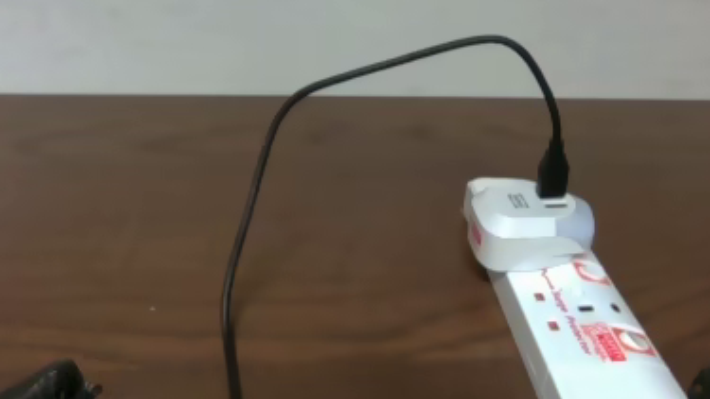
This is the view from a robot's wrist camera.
The real-world distance between the point at [428, 382] and the point at [88, 137] is approximately 37.1 cm.
The distance of the point at [355, 61] from the point at [693, 14] is about 34.7 cm.
Between the point at [428, 382] and the point at [197, 256], the one more in the foreground is the point at [428, 382].
